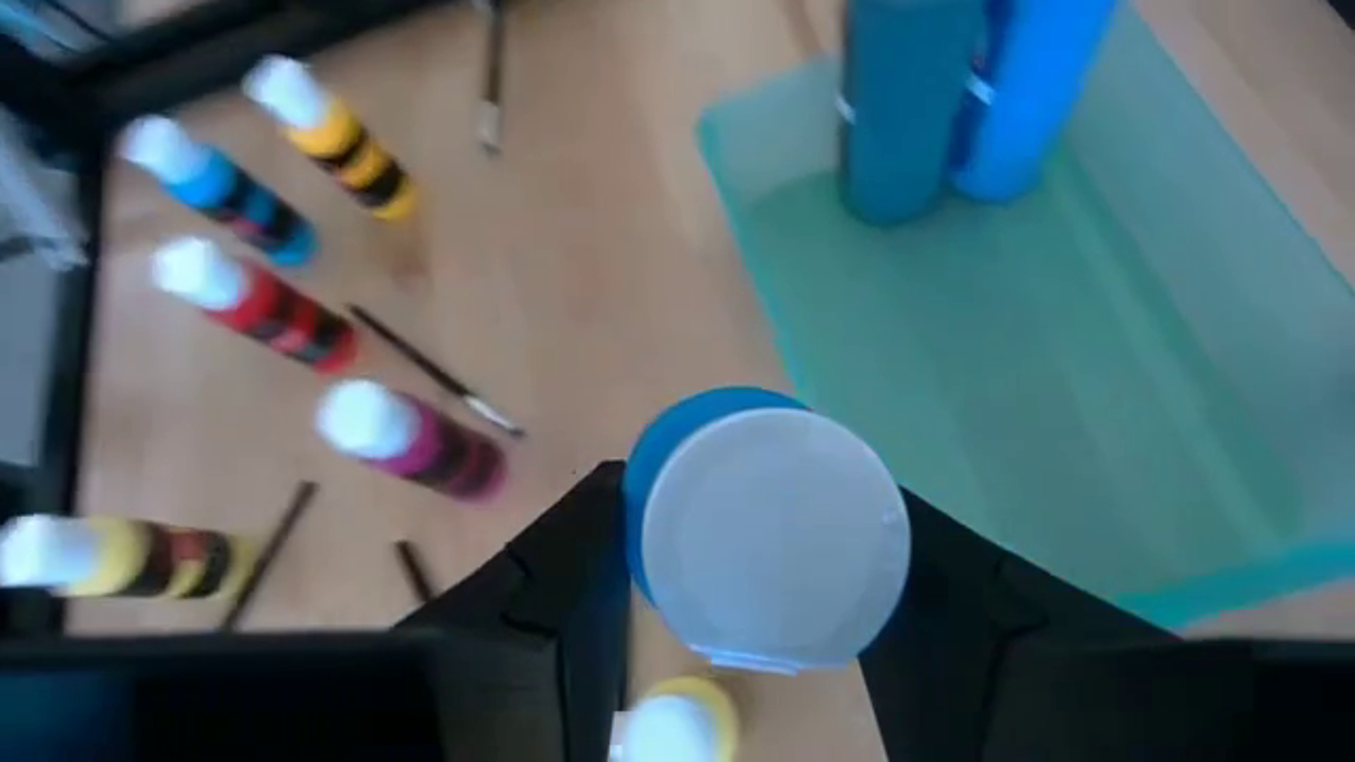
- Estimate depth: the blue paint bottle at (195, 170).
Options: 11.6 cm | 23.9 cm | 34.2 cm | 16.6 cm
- 34.2 cm
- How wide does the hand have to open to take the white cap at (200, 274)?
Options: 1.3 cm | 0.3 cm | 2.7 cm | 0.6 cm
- 2.7 cm
